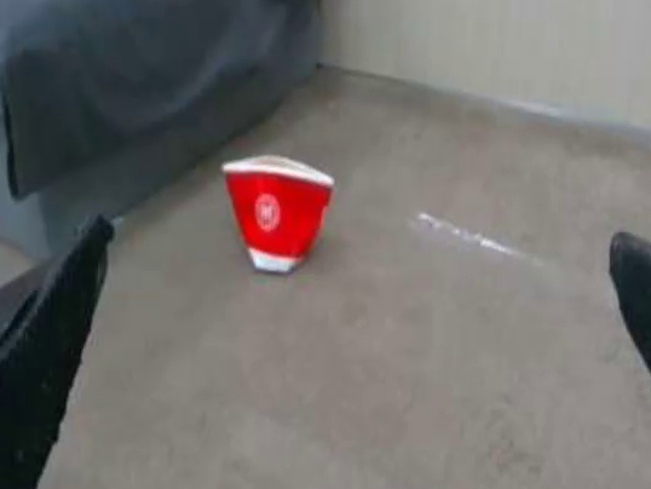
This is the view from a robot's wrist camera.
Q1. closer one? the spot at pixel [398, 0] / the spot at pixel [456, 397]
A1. The spot at pixel [456, 397] is closest.

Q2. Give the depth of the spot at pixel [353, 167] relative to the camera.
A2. 1018 millimetres.

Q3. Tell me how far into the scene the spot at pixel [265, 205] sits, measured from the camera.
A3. Estimated at 783 millimetres.

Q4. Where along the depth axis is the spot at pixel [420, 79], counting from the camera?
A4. Estimated at 1256 millimetres.

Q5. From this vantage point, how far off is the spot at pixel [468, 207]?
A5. Looks like 917 millimetres.

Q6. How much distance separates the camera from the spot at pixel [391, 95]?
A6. 1235 millimetres.

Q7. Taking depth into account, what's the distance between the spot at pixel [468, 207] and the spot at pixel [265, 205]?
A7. That's roughly 328 millimetres.

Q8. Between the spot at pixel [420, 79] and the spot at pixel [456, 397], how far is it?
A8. Straight line: 736 millimetres.

